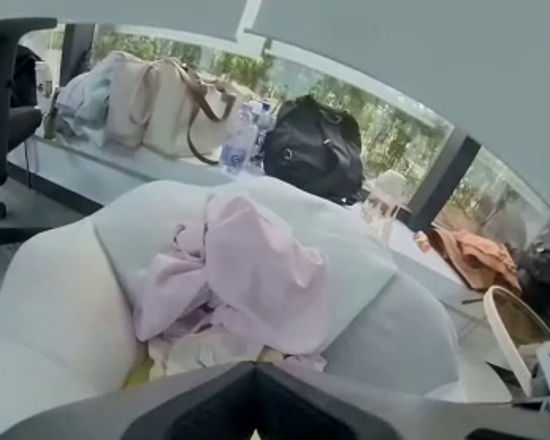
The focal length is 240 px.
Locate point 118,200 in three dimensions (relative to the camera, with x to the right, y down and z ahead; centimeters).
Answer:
(-31.1, -4.7, 42.2)

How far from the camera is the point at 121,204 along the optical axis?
409 millimetres

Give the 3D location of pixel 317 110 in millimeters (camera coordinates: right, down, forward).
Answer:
(149, -378, 798)

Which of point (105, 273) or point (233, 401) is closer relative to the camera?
point (233, 401)

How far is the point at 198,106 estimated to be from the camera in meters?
0.64

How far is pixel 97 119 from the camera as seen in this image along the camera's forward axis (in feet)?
1.82

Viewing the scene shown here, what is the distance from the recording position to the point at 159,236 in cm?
39.2

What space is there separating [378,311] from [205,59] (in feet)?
4.00

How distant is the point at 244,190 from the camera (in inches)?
21.38

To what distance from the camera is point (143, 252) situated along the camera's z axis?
0.38 metres

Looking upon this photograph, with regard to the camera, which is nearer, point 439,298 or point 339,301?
point 339,301

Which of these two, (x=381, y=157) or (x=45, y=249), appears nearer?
(x=45, y=249)

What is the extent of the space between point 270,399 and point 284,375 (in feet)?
0.04

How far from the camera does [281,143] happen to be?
0.72m

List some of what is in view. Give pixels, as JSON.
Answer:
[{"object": "windows", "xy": [401, 138]}]

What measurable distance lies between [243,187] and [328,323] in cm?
35.3

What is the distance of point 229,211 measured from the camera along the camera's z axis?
1.294 feet

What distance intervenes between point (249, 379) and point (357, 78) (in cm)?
115.7
